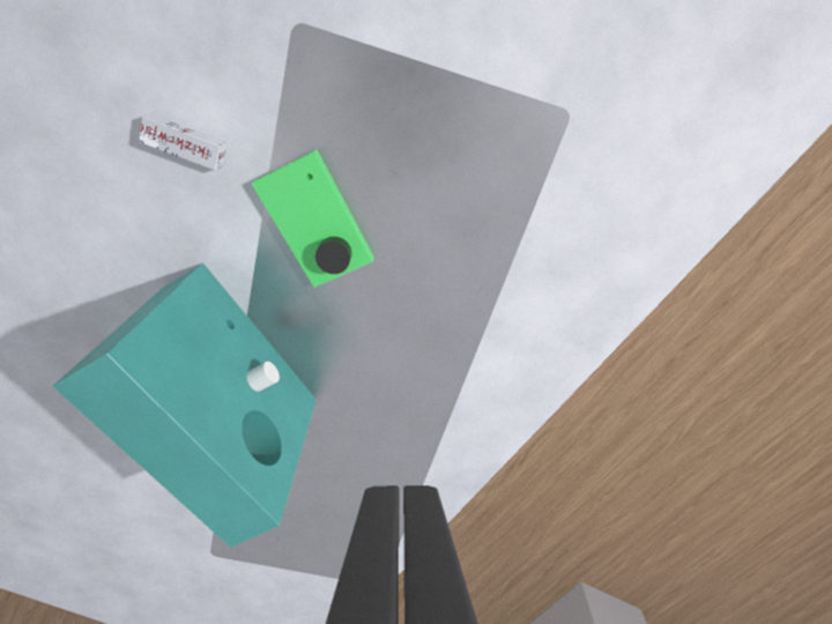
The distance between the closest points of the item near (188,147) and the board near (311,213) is 28 mm.
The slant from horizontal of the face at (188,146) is 0°.
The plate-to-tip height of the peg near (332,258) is 14 mm.
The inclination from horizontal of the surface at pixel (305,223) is 0°.
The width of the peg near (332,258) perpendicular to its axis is 30 mm.
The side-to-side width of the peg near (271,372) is 20 mm.
